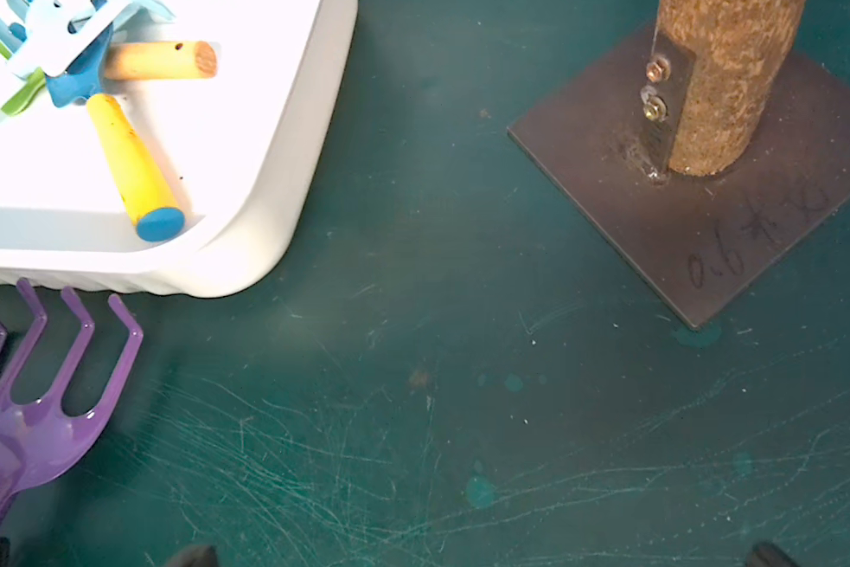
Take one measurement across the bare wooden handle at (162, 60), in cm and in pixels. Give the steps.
Actual span ≈ 7.8 cm
Edge pixels: (104, 62), (216, 59)
Span in the image = sqrt((216 - 104)^2 + (62 - 59)^2) = 112 px
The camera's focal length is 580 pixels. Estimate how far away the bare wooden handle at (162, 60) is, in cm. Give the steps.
Distance from the camera = focal length * actual span / span in the image = 580 * 7.8 / 112 = 40.4 cm
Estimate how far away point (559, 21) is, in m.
0.368
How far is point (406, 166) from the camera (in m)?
0.339
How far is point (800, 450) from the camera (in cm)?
24.0
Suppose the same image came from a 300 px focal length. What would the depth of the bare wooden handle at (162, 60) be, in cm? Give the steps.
Distance from the camera = focal length * actual span / span in the image = 300 * 7.8 / 112 = 20.9 cm
